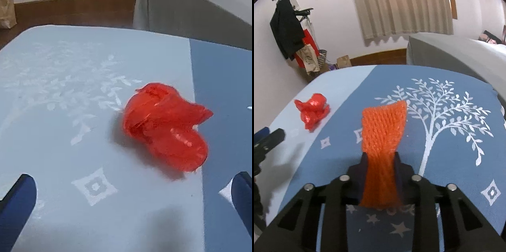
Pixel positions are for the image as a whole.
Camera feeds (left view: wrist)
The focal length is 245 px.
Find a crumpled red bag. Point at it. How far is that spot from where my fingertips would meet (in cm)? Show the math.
Where the fingertips would meet: at (133, 168), depth ≈ 13.1 cm
Crumpled red bag: at (164, 126), depth ≈ 16.8 cm
Ahead = object depth − fingertip depth = 16.8 − 13.1 = 3.7 cm
Right of the fingertips ≈ 2.1 cm
Down from the fingertips ≈ -2.0 cm
Total distance = √(ahead² + right² + down²) = √(3.7² + 2.1² + (-2.0)²) = 4.7 cm
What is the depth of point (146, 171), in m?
0.179
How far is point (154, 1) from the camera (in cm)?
137.9
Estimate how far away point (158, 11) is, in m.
1.358
